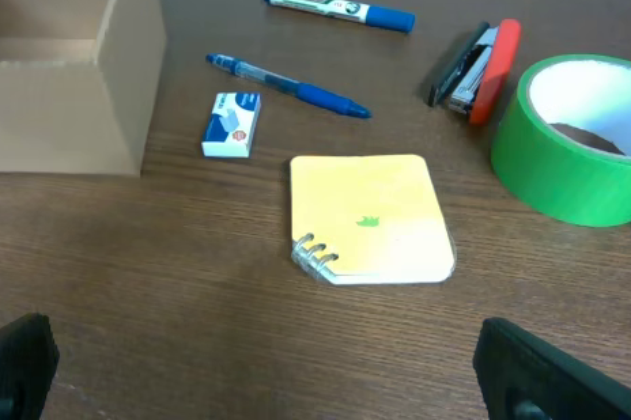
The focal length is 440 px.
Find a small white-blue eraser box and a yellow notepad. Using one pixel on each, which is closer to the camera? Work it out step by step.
Small white-blue eraser box: pixel (226, 142), depth ~ 28.5 cm
Yellow notepad: pixel (366, 207), depth ~ 24.5 cm
Depths: 24.5 < 28.5
Answer: yellow notepad
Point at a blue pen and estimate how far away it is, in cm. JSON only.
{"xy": [308, 93], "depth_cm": 31.8}
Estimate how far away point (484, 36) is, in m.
0.332
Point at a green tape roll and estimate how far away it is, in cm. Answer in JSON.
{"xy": [601, 95], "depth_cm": 26.6}
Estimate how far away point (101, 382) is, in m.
0.208
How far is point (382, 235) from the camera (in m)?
0.232
